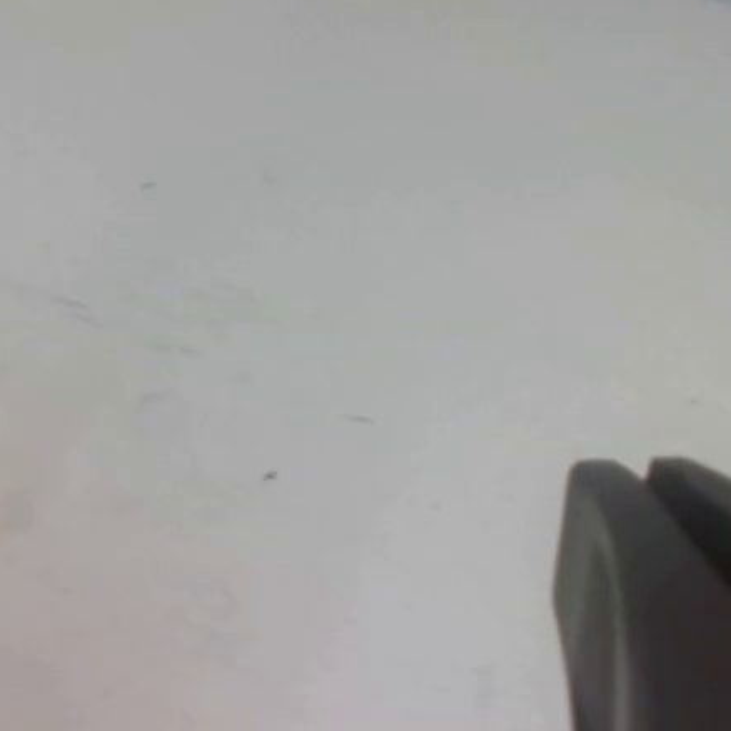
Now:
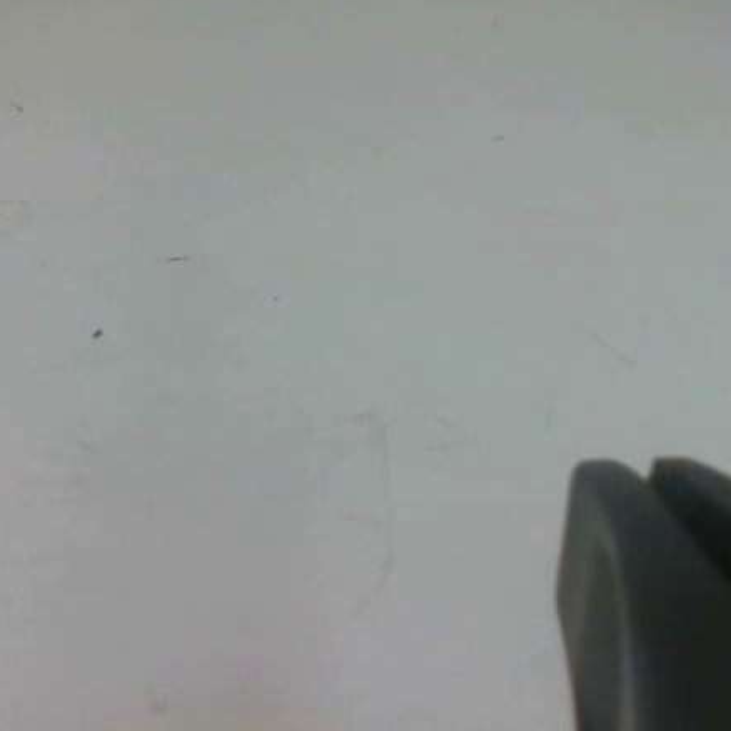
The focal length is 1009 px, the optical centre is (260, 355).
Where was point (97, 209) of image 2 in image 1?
[307, 329]
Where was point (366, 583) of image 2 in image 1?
out of view
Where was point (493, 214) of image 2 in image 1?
hidden
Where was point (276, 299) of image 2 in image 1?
[443, 502]
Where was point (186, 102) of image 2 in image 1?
[417, 235]
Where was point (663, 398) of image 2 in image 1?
out of view
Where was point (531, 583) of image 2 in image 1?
out of view
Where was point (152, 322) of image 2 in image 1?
[327, 481]
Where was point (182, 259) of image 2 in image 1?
[370, 420]
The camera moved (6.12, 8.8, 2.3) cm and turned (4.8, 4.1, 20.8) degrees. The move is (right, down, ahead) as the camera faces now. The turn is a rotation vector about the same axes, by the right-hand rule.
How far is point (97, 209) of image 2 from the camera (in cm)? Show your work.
In image 1: (307, 329)
Lens distortion: small
With the camera's turn undone = (307, 329) rotated by (-4.8, -4.1, -20.8) degrees = (239, 410)
Disparity in y = 410 − 209 = 201 px
Pixels from centre = 410 − 355 = 55 px
Depth = (focal length × move down − pixels from centre × move ahead) ÷ disparity = (1009 × 8.8 − 55 × 2.3) ÷ 201 = (8879.2 − 126.5) ÷ 201 = 8752.7 ÷ 201 = 43.5 cm
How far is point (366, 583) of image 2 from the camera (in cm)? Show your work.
In image 1: out of view, so can't triangulate
Depth ≈ 28.7 cm
